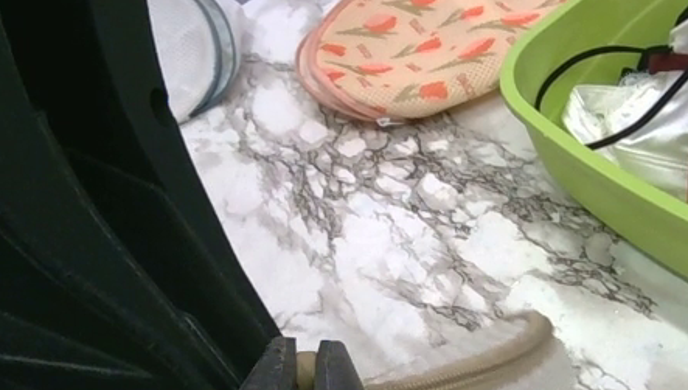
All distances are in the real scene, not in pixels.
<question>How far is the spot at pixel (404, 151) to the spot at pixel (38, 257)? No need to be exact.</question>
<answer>Approximately 41cm.</answer>
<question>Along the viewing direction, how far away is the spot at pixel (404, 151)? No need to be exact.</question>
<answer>51cm.</answer>
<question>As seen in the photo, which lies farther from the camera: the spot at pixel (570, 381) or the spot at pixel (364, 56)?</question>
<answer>That's the spot at pixel (364, 56).</answer>
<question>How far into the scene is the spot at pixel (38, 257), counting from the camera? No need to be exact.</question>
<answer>12cm, roughly.</answer>
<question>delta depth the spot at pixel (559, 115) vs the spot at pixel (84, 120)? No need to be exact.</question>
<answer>32cm.</answer>
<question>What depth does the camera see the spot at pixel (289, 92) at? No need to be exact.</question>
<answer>61cm, roughly.</answer>
